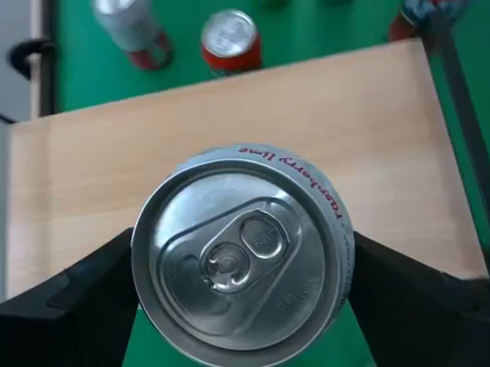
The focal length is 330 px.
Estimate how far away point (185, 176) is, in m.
0.09
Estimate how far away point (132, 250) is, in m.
0.09
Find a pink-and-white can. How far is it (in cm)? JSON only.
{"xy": [153, 45], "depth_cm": 44.3}
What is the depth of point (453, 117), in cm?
23.5
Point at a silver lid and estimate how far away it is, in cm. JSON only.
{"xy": [231, 30], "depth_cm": 33.9}
